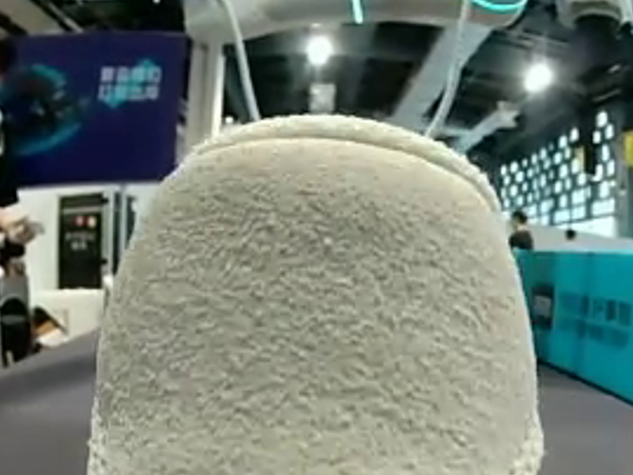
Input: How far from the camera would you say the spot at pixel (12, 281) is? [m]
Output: 3.166 metres.
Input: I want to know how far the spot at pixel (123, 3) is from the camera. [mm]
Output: 5121 millimetres.
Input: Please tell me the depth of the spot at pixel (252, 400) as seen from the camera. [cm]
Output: 5.6 centimetres.
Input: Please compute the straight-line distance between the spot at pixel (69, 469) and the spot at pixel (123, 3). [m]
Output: 6.112 metres.
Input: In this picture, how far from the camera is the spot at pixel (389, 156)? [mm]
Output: 73 millimetres.
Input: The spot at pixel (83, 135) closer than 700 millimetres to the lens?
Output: No.
